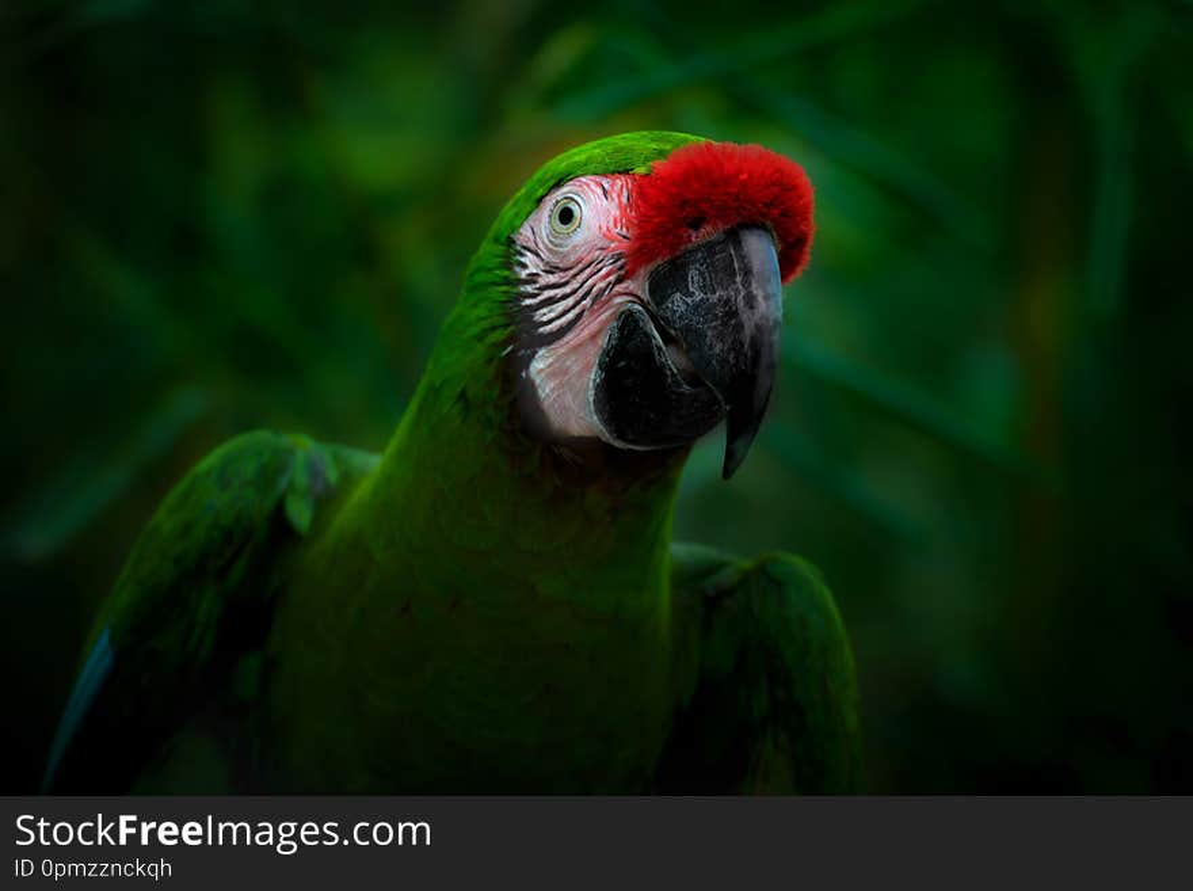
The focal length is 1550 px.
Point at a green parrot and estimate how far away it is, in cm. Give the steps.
Position in the image: (499, 539)
Edge pixels: (52, 789), (811, 233)
Size in the image = √((811 - 52)² + (789 - 233)²) = 941 px
Physical size ≈ 23.0 cm
Distance from the camera = focal length · physical size / size in the image = 1550 · 23.0 / 941 = 37.9 cm
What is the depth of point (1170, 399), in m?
0.515
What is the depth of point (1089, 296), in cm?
51.2
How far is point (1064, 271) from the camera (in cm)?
51.8
